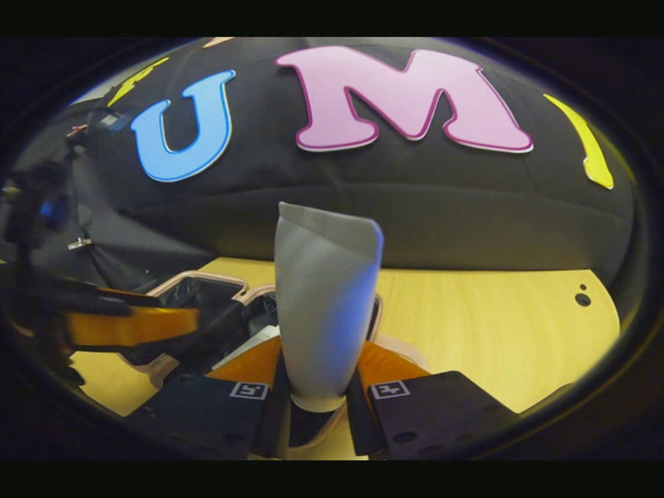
From the lens, the spot at (x=191, y=250) is about 48.5 centimeters away.
The image puts the spot at (x=464, y=348) at a depth of 25.4 centimeters.
The spot at (x=364, y=322) lies at a distance from the upright tube at (x=325, y=304) of about 1.7 centimeters.
